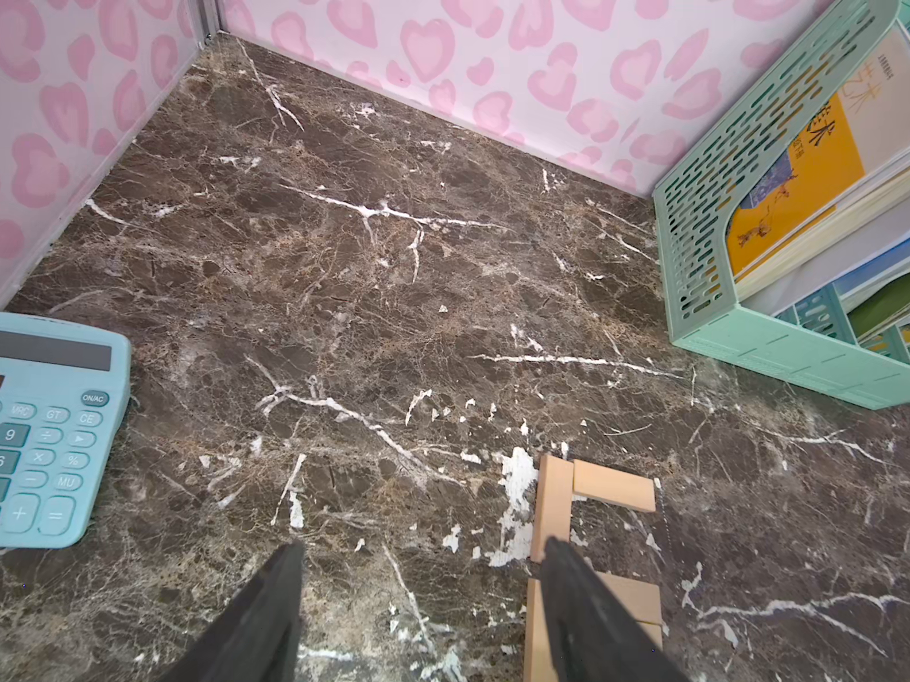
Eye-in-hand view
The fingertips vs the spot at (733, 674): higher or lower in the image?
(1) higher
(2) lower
1
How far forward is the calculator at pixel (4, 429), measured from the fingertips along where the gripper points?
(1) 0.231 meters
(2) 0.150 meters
2
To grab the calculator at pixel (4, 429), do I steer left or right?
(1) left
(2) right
1
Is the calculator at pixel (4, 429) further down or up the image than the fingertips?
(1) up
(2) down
1
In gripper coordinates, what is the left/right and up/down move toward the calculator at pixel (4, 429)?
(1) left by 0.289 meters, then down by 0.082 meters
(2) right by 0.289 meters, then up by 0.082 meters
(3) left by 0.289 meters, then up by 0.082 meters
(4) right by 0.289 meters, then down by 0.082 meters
1
